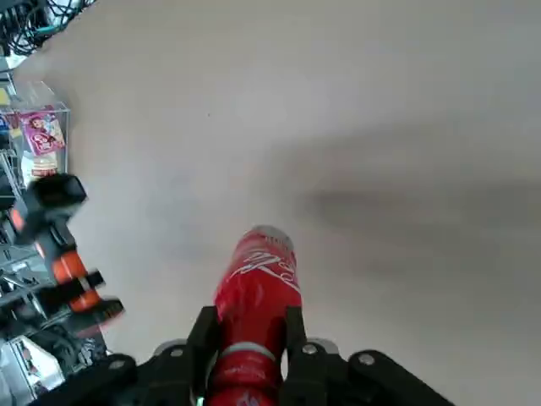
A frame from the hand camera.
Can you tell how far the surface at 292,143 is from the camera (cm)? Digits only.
51.6
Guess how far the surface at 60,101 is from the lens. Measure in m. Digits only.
0.913
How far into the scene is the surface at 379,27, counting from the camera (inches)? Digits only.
15.7
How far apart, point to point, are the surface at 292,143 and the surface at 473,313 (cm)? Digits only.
34.8
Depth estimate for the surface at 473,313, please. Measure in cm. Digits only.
43.3
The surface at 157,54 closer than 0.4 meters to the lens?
no
